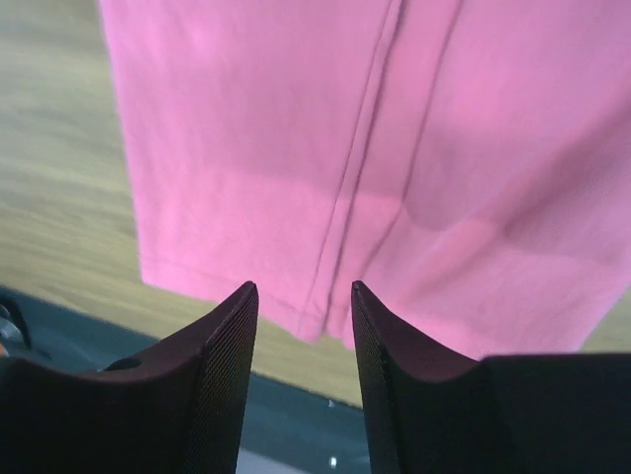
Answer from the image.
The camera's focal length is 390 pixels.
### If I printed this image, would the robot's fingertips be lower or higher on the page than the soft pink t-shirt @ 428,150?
lower

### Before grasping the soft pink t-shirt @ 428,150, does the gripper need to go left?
no

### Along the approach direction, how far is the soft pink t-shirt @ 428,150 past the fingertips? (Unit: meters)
0.057

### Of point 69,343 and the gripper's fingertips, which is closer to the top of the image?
the gripper's fingertips

